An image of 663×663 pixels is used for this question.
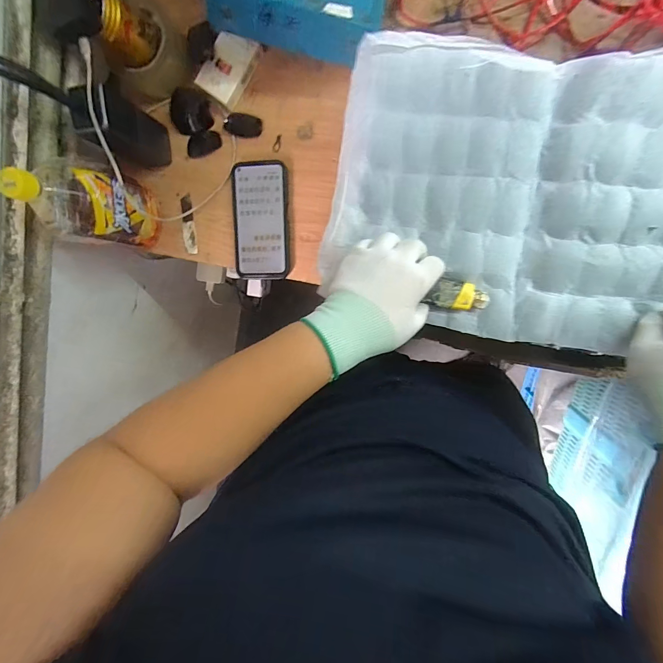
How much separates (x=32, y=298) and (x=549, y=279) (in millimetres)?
628

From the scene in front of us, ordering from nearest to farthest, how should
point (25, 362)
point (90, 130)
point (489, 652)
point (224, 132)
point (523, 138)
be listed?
point (489, 652), point (523, 138), point (90, 130), point (25, 362), point (224, 132)

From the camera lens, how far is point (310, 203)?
521mm

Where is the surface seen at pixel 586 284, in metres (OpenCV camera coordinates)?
(0.274, -0.051, 0.379)

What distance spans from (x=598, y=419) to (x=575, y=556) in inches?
23.21

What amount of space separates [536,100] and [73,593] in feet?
1.73

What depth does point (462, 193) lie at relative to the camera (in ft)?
1.24

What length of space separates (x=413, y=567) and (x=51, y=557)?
0.20 meters

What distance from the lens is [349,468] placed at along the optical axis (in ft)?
0.85

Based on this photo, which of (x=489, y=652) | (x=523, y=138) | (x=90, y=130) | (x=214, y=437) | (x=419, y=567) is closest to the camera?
(x=489, y=652)

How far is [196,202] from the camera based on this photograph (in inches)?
21.29

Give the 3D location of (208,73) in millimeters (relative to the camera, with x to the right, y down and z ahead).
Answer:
(-169, -355, 484)

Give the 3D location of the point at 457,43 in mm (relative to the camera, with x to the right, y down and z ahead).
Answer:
(126, -287, 351)

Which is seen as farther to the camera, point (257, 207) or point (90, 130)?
point (257, 207)

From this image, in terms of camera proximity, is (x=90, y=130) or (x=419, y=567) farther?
(x=90, y=130)

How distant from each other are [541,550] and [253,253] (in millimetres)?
464

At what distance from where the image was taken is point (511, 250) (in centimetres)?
39.3

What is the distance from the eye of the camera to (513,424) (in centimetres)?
51.9

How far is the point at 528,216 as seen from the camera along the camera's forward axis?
39.0 cm

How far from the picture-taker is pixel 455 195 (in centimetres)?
38.0

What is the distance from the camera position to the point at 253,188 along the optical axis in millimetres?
510

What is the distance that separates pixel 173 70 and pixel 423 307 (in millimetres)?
470
